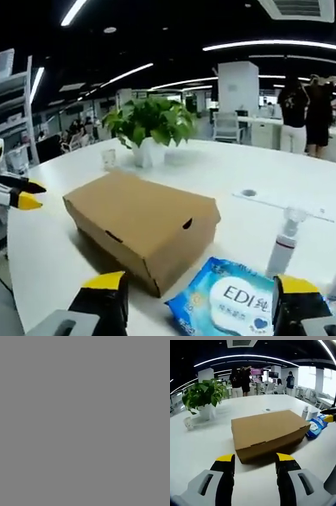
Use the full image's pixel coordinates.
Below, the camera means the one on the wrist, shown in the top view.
depth to point (55, 112) (centimeters): 537.8
depth to the shoe box at (141, 226) (centimeters): 23.2
depth to point (223, 106) (centimeters): 535.4
depth to the white spray bottle at (285, 243) (centimeters): 17.0
depth to point (248, 252) (centimeters): 26.9
depth to point (170, 107) (centimeters): 71.6
point (79, 244) z-depth (centimeters): 33.9
